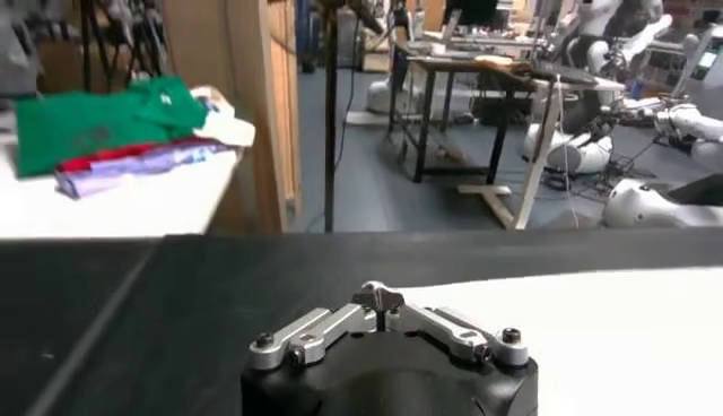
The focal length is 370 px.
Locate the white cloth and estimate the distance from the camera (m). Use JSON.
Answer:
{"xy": [609, 328], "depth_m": 0.346}

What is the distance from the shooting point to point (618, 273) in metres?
0.418

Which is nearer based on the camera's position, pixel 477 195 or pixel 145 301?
pixel 145 301

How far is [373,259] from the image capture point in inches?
16.52

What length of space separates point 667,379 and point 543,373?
3.99 inches

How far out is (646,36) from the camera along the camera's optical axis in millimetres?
2148

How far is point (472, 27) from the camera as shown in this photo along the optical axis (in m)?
3.481

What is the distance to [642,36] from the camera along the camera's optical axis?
2159 mm

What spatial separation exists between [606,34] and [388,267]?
2785 millimetres

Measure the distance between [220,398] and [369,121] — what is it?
3.360 meters

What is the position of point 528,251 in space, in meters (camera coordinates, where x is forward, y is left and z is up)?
(0.446, -0.200, -0.051)

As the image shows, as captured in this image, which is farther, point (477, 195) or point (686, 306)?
point (477, 195)

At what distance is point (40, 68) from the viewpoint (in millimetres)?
1991

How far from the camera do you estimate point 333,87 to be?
3.926 feet

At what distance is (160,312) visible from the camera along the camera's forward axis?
0.339m

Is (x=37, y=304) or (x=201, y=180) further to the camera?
(x=201, y=180)

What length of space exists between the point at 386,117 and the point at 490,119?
1023 mm

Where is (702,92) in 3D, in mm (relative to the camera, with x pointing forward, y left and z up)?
(1509, -1394, 480)
